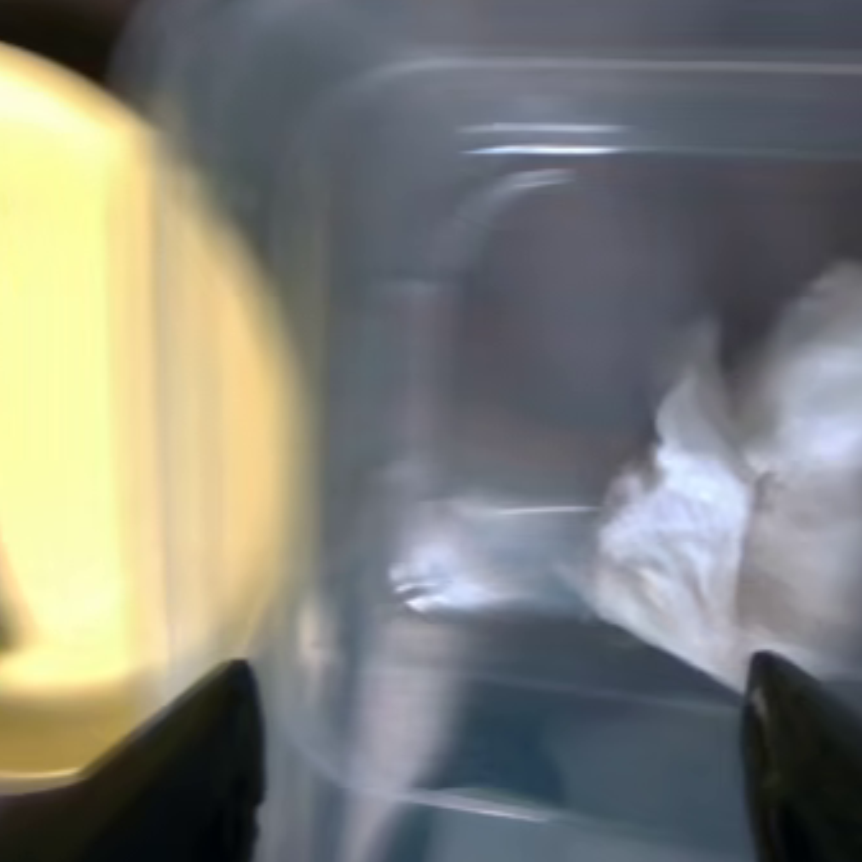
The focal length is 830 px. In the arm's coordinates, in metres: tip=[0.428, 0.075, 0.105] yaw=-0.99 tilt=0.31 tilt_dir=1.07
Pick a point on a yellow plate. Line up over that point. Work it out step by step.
Yellow plate: at (1, 157)
Where the gripper would land: (558, 499)
Offset right in the picture ≈ -0.142 m
Offset up in the picture ≈ 0.084 m
Picture right, in the arm's axes = (cos(yaw), sin(yaw)) = (cos(-0.99), sin(-0.99)) = (0.549, -0.836)
Picture up, in the arm's axes = (-sin(yaw), cos(yaw)) = (0.836, 0.549)
Move = offset right × picture right + offset up × picture up = -0.142 × (0.549, -0.836) + 0.084 × (0.836, 0.549) = (-0.008, 0.165) m
New position = tip + move = (0.428, 0.075) + (-0.008, 0.165) = (0.420, 0.240) m
Length of the move = √((-0.008)² + 0.165²) = 0.165 m
Lined up before moving (within 0.02 m)? 0.165 ≥ 0.02, so no
